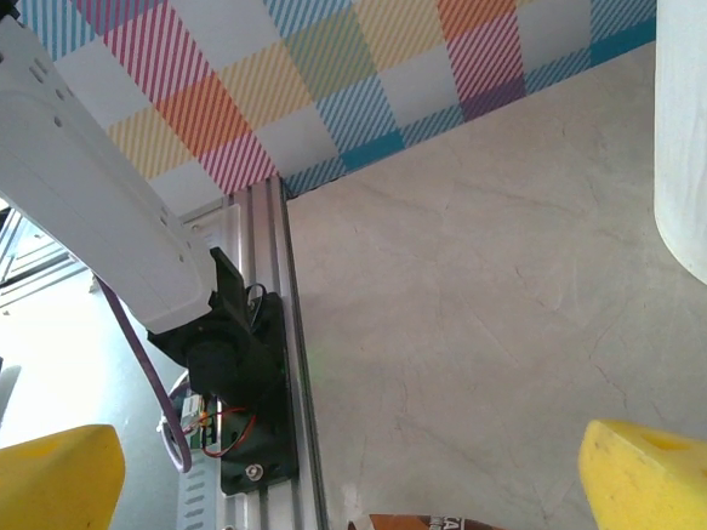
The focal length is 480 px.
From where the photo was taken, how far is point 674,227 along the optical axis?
351mm

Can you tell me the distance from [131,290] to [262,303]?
0.687 feet

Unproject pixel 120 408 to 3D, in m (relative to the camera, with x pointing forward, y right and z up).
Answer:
(0.508, -0.253, -0.156)

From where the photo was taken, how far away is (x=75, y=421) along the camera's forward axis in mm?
521

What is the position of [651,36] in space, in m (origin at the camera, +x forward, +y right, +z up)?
(0.618, 0.383, 0.293)

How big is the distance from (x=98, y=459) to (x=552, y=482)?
31.9cm

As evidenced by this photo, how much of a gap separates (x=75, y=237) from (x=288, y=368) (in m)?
0.24

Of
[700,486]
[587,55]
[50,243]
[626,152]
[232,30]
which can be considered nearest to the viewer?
[700,486]

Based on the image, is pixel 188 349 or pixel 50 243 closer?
pixel 188 349

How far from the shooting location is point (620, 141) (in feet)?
1.57

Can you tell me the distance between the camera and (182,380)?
0.49 m

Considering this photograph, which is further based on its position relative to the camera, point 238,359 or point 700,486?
point 238,359

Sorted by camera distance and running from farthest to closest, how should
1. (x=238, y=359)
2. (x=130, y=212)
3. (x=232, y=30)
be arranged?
(x=232, y=30) > (x=238, y=359) > (x=130, y=212)

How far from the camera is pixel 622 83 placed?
1.738ft

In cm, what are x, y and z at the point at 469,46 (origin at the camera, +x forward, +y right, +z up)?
(58.4, 14.2, 26.7)

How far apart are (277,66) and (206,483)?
0.45 metres

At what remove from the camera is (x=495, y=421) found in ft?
1.18

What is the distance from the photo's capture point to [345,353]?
0.45m

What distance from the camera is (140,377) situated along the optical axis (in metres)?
0.53

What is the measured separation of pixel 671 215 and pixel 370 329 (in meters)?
0.26

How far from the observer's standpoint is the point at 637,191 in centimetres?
43.7

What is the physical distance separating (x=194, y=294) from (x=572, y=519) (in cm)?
29.0

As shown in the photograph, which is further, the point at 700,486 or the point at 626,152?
the point at 626,152
